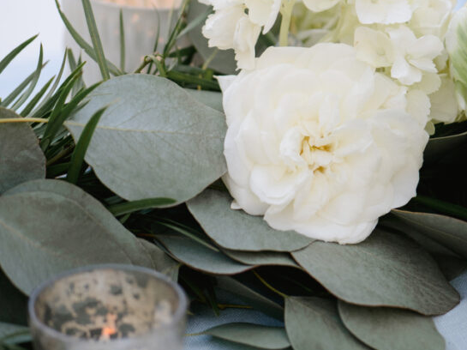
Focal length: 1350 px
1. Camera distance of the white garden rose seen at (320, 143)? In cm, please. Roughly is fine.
52 centimetres.
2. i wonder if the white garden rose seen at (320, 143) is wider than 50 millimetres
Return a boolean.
True
